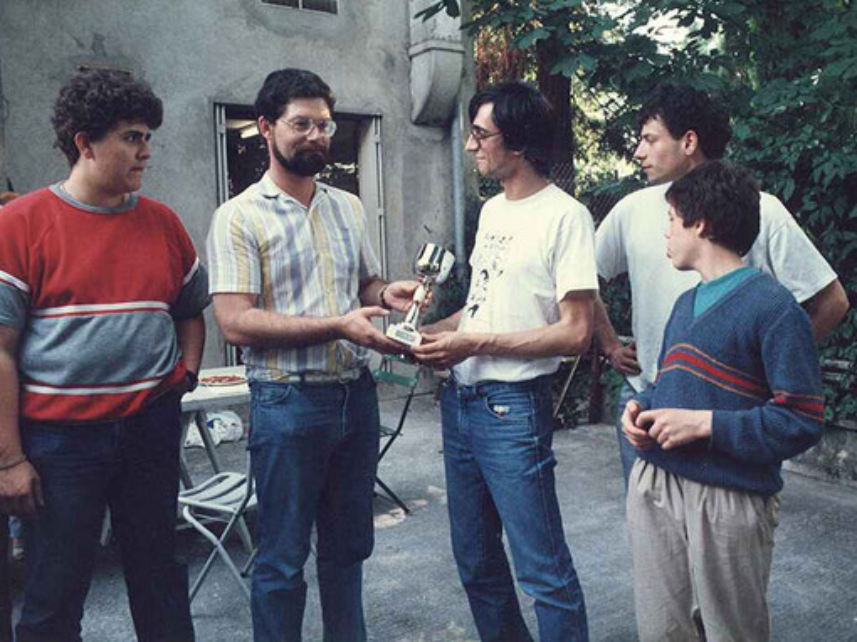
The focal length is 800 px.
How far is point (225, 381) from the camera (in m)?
4.793
